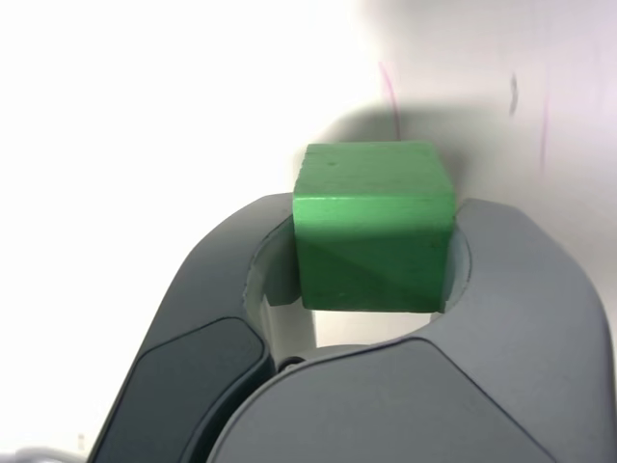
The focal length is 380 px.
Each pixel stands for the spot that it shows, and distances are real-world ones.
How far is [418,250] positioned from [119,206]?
17.5 centimetres

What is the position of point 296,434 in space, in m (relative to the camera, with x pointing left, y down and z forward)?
(0.001, 0.028, 0.052)

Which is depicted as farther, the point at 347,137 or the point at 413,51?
the point at 347,137

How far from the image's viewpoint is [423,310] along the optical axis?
0.10 meters

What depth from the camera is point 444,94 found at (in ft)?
0.51

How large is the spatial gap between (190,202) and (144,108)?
5.1cm

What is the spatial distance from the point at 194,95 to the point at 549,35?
0.15 m

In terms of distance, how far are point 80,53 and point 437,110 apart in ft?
0.52

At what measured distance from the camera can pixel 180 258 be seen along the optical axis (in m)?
0.22

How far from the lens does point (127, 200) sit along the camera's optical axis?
0.20 meters

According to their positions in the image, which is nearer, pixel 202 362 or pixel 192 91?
pixel 202 362

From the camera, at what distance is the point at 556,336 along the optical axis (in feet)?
0.20

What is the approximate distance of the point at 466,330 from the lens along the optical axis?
0.06 m

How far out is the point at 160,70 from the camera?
0.542ft

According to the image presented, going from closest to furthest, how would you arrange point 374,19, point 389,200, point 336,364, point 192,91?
point 336,364, point 389,200, point 374,19, point 192,91

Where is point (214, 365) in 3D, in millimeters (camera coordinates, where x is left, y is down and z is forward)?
(16, 24, 67)

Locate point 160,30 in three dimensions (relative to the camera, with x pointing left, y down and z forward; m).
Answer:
(0.061, -0.084, 0.156)

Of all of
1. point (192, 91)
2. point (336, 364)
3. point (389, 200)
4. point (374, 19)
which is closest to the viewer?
point (336, 364)

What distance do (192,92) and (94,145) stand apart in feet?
0.20

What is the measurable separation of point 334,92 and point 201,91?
5.9cm

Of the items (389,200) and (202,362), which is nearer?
(202,362)

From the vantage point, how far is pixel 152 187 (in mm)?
198

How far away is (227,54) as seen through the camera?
0.519 feet
